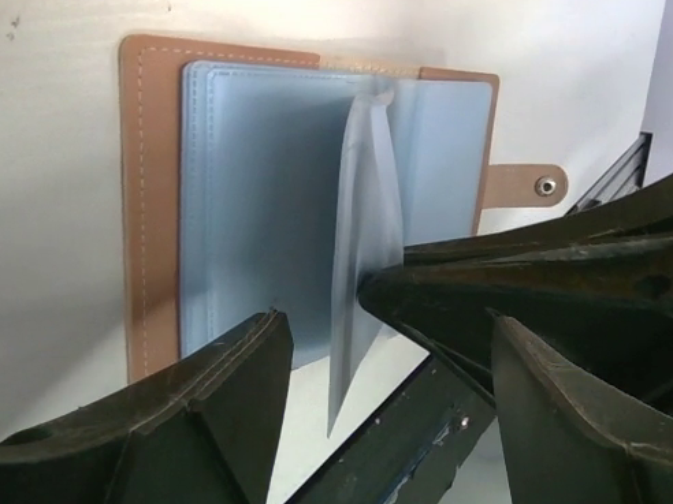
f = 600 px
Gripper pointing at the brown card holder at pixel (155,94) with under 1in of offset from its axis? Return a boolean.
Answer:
false
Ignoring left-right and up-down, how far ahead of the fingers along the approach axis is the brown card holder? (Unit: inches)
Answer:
about 1.5in
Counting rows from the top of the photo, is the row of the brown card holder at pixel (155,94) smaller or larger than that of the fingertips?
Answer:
smaller
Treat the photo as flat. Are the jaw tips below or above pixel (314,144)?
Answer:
below
